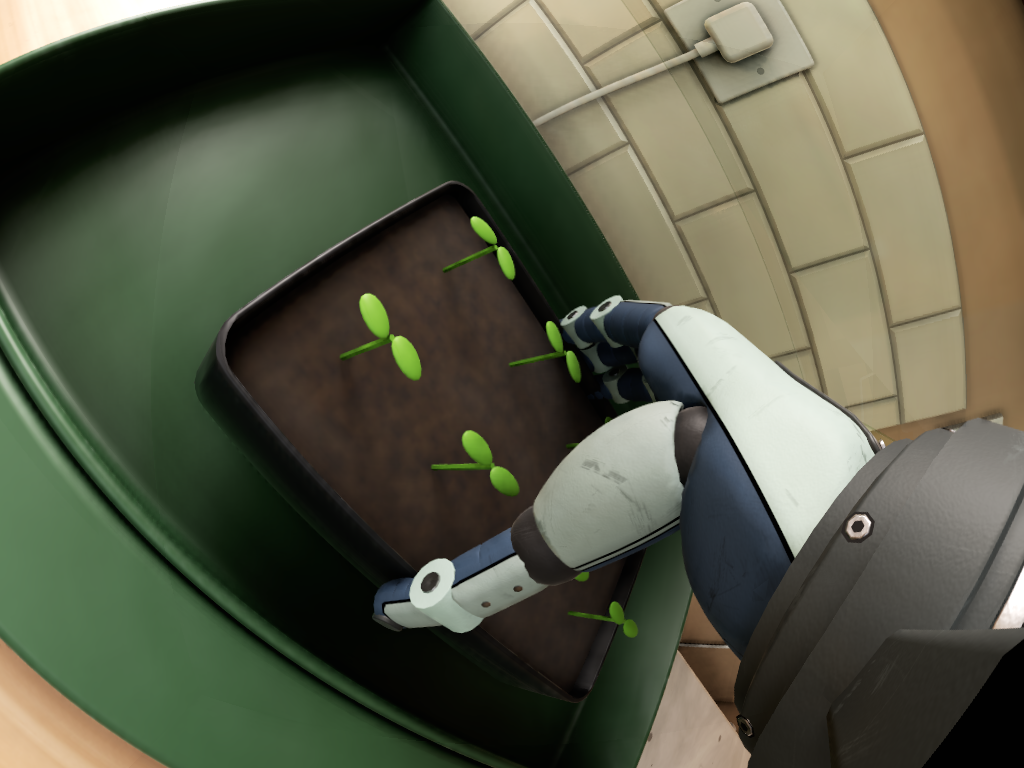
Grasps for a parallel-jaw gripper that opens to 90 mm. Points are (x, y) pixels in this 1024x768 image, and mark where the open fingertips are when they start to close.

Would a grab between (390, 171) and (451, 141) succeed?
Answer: No

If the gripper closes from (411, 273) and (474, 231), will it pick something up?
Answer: Yes

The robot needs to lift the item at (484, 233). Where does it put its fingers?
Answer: [[399, 295], [500, 244]]

